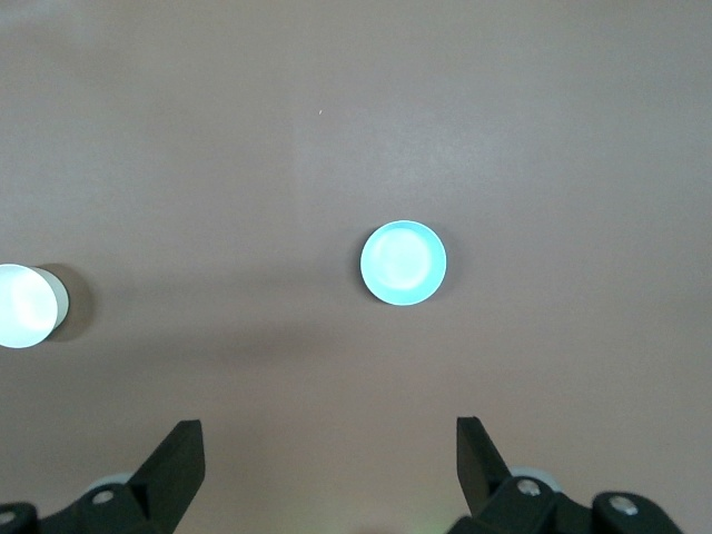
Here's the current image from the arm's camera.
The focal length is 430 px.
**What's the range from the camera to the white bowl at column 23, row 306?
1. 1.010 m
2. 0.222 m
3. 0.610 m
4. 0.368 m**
3

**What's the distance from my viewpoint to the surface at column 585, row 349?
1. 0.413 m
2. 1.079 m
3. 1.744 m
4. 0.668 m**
4

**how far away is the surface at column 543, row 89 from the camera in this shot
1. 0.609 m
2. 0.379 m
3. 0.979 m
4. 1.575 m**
1

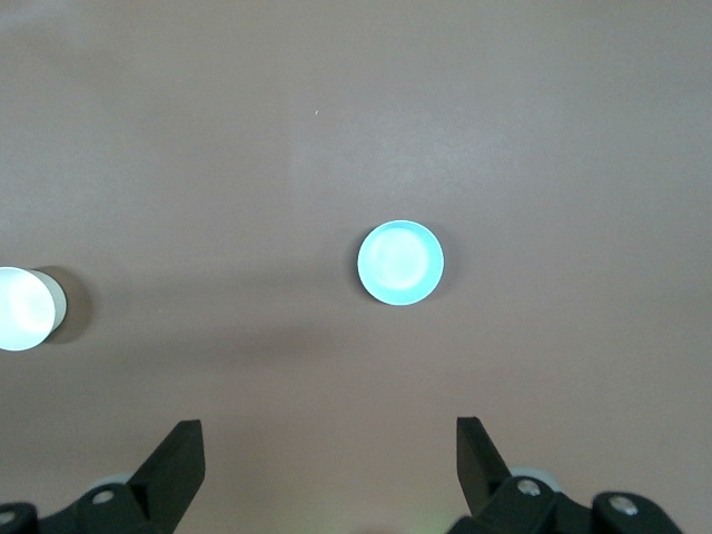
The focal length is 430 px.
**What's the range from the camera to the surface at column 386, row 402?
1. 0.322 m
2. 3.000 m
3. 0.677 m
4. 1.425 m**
3

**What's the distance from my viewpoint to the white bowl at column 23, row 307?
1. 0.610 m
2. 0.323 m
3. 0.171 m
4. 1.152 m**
1

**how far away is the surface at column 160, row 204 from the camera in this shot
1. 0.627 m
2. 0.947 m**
1

